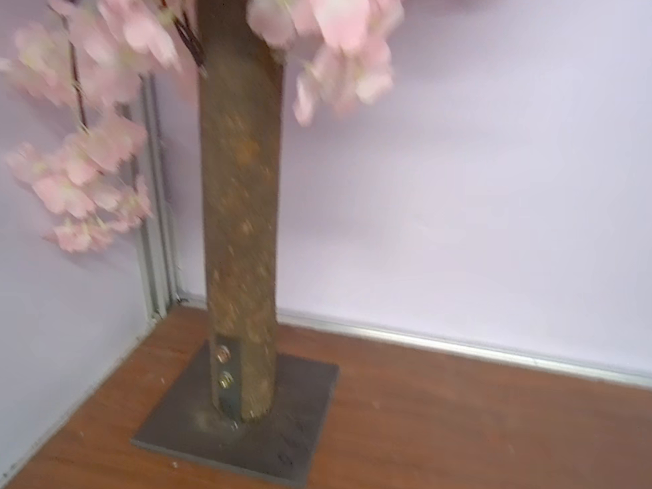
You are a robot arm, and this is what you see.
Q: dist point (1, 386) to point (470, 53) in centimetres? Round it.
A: 47 cm.
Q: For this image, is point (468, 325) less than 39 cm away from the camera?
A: No.
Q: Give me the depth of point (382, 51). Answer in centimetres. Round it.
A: 24 cm.
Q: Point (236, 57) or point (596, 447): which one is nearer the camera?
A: Point (236, 57).
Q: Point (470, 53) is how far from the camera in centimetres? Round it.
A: 42 cm.
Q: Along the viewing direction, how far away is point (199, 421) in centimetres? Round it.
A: 34 cm.
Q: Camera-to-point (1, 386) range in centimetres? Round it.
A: 34 cm.
